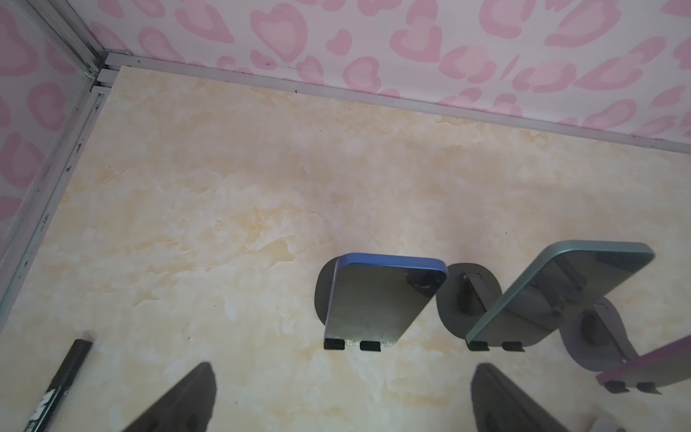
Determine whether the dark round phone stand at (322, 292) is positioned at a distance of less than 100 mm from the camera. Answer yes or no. No.
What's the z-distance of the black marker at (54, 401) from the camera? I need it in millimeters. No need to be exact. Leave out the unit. 248
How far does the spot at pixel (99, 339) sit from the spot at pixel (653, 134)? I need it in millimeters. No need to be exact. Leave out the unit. 800
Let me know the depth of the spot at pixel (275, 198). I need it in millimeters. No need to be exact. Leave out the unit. 343
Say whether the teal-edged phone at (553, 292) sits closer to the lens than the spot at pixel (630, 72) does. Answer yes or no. Yes.
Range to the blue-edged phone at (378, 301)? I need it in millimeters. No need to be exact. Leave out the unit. 194
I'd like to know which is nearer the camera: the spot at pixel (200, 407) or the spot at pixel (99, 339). spot at pixel (200, 407)
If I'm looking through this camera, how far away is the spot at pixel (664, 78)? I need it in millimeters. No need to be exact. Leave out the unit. 357
